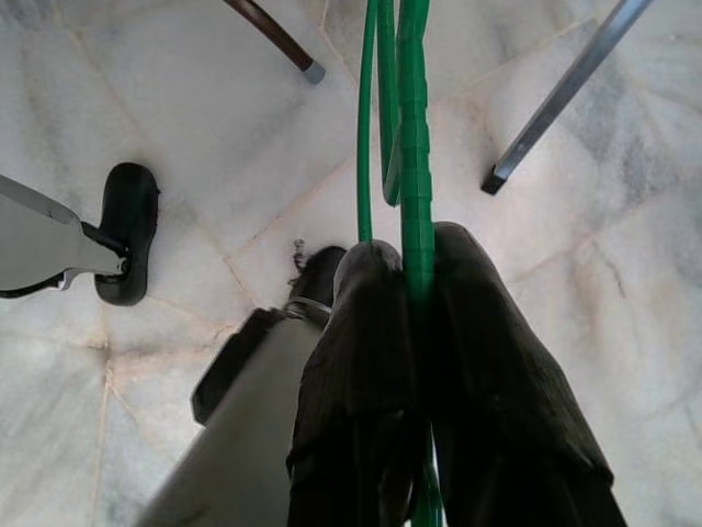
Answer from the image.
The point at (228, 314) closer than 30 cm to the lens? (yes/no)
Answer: No.
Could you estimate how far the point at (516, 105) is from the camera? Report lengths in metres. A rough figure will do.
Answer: Roughly 0.59 m.
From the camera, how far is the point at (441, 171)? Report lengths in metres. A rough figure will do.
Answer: Roughly 0.59 m.
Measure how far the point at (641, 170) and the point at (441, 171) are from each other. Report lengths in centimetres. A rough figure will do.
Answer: Roughly 28 cm.
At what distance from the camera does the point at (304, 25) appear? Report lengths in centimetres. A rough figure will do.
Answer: Roughly 57 cm.
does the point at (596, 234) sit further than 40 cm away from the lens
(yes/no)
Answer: Yes.
